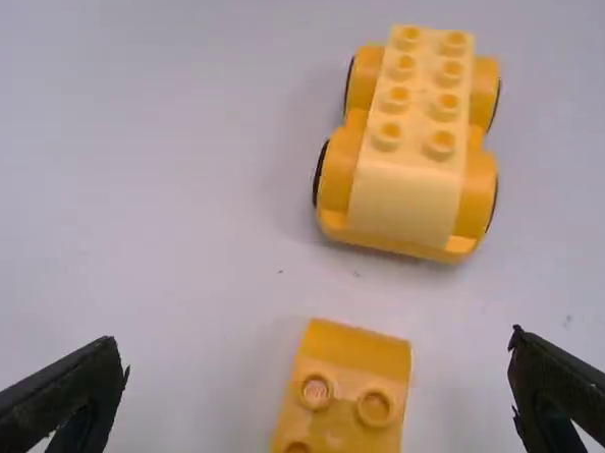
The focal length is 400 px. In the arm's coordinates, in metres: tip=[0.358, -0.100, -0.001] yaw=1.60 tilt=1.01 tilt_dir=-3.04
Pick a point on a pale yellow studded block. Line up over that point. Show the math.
Pale yellow studded block: at (405, 190)
Where the gripper would land: (321, 367)
Gap right in the image ≈ 0.027 m
Gap up in the image ≈ 0.049 m
Image right, in the arm's axes = (cos(yaw), sin(yaw)) = (cos(1.60), sin(1.60)) = (-0.029, 1.000)
Image up, in the arm's axes = (-sin(yaw), cos(yaw)) = (-1.000, -0.029)
Move = gap right · image right + gap up · image up = 0.027 · (-0.029, 1.000) + 0.049 · (-1.000, -0.029) = (-0.050, 0.026) m
Target = tip + move = (0.358, -0.100) + (-0.050, 0.026) = (0.308, -0.074) m
Distance to move = √((-0.050)² + 0.026²) = 0.056 m
Lined up to begin with (within 0.02 m)? 0.056 ≥ 0.02, so no
